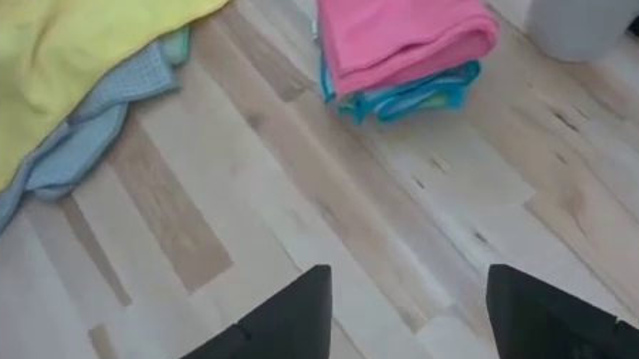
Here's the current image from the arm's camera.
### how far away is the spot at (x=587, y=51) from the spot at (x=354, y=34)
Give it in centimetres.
approx. 24.6cm

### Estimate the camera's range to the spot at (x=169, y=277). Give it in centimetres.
approx. 42.1cm

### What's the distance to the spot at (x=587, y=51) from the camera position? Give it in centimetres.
approx. 45.7cm

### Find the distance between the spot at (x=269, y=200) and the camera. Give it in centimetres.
approx. 44.4cm

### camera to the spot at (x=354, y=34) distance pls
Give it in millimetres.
approx. 436mm

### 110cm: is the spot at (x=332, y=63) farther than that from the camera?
no

